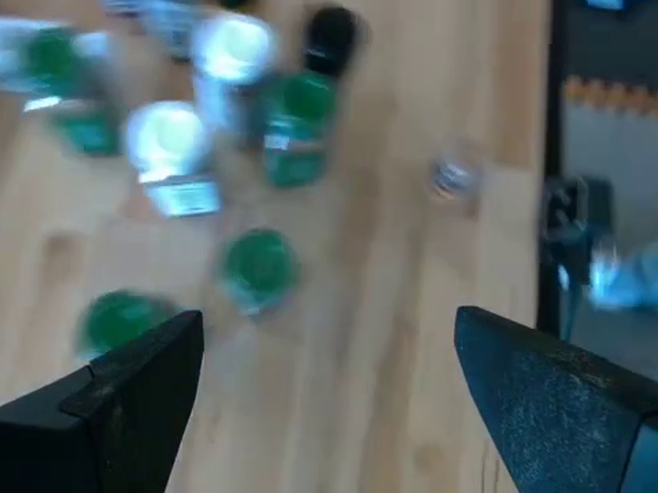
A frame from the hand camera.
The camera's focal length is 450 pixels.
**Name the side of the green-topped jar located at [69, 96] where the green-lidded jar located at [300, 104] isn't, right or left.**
left

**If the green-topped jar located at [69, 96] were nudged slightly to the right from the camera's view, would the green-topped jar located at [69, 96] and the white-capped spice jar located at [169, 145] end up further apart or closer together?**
closer together

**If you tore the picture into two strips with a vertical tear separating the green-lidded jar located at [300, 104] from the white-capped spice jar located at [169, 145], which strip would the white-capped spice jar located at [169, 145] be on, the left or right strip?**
left

